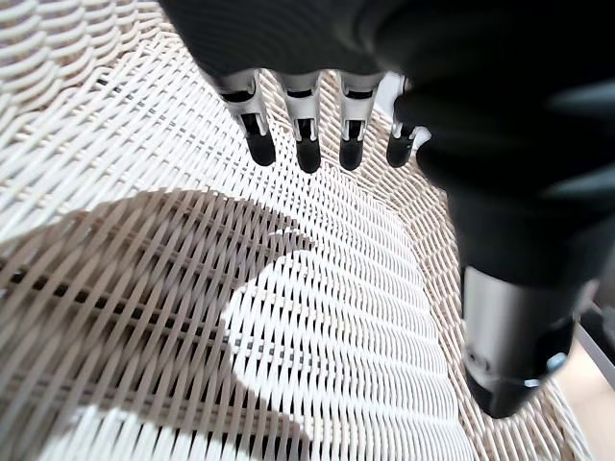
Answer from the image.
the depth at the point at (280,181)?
approximately 22.5 cm
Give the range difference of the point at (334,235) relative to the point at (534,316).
approximately 17.6 cm
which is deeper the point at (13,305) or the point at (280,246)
the point at (280,246)
